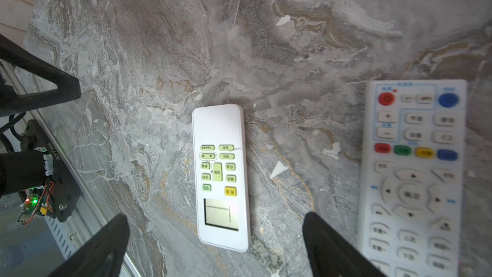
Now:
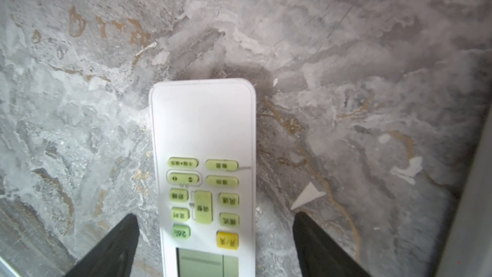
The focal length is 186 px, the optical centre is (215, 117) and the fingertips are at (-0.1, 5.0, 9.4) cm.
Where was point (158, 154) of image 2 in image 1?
[195, 146]
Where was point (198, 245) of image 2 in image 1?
[215, 195]
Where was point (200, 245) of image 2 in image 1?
[216, 195]
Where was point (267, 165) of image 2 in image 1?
[254, 152]
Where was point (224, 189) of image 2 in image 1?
[227, 160]
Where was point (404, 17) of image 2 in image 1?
[314, 69]
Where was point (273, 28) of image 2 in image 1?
[251, 79]
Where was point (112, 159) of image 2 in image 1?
[172, 152]
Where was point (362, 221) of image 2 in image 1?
[312, 184]
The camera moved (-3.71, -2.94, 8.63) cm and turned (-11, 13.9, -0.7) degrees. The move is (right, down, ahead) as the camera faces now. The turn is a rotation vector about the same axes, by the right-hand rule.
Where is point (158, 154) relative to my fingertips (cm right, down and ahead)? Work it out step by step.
Match in image 1: (195, 146)
Lens distortion: small
Without the rotation = (195, 146) rotated by (11, -13.9, 0.7) degrees = (147, 110)
Shift in y = 110 - 154 = -44 px
Pixels from centre = 110 - 117 = -7 px
Depth = (focal length × move down - pixels from centre × move ahead) / shift = (186 × (-2.94) - (-7) × 8.63) / (-44) = (-546.84 - (-60.41)) / (-44) = -486.43 / (-44) = 11.1 cm
Right of the camera = (x - centre x) × depth / focal length = (158 - 215) × 11.1 / 186 = -3.4 cm
Down from the camera = (y - centre y) × depth / focal length = (154 - 117) × 11.1 / 186 = 2.2 cm
From the fingertips = (right, down, depth) - fingertips = (-3.4, 2.2, 11.1) - (-0.1, 5.0, 9.4) = (-3.3, -2.8, 1.7) cm
Would the fingertips close on that exact spot? no
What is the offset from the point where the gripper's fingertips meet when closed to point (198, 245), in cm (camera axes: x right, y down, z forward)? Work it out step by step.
Match in image 1: (215, 195)
Lens distortion: small
Without the rotation = (215, 195) rotated by (11, -13.9, 0.7) degrees = (169, 157)
Shift in y = 157 - 245 = -88 px
Pixels from centre = 157 - 117 = 40 px
Depth = (focal length × move down - pixels from centre × move ahead) / shift = (186 × (-2.94) - 40 × 8.63) / (-88) = (-546.84 - 345.2) / (-88) = -892.04 / (-88) = 10.1 cm
Right of the camera ≈ -0.9 cm
Down from the camera ≈ 6.5 cm
From the fingertips = (right, down, depth) - fingertips = (-0.9, 6.5, 10.1) - (-0.1, 5.0, 9.4) = (-0.8, 1.5, 0.7) cm
Would the fingertips close on that exact spot? maybe
